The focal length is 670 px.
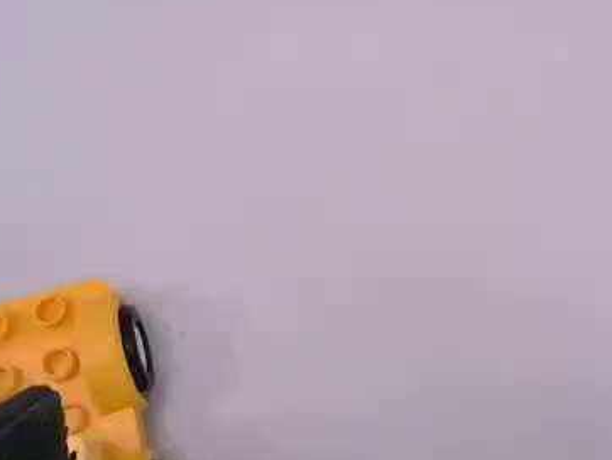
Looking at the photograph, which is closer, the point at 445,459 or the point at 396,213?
the point at 445,459

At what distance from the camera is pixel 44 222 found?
24.2cm

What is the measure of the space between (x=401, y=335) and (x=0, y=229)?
0.143m

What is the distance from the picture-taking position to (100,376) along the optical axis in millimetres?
194

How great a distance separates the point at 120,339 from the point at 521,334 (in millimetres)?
130

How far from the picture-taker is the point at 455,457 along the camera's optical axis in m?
0.212

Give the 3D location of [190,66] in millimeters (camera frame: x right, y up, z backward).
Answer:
(-46, 66, -268)

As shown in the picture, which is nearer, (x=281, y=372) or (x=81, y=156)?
(x=281, y=372)

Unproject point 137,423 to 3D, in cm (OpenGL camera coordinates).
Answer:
(-4.7, -5.4, -19.9)

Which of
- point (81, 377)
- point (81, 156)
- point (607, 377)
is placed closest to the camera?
point (81, 377)

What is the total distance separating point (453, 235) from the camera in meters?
0.241

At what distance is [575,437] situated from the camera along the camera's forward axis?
0.701 feet

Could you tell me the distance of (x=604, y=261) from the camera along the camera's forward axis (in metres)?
0.237

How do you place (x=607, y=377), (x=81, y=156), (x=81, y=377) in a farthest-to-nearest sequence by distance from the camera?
1. (x=81, y=156)
2. (x=607, y=377)
3. (x=81, y=377)

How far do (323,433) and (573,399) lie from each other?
0.276 ft

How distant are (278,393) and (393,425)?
38 millimetres

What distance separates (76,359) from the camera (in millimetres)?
201

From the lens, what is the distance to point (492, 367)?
223 millimetres

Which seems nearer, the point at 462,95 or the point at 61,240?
the point at 61,240

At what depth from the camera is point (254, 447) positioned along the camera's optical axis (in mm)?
214

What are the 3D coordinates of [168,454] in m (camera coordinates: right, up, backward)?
(-0.041, -0.068, -0.214)

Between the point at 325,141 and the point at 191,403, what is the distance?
10.5 centimetres

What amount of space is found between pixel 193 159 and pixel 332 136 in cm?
5.3
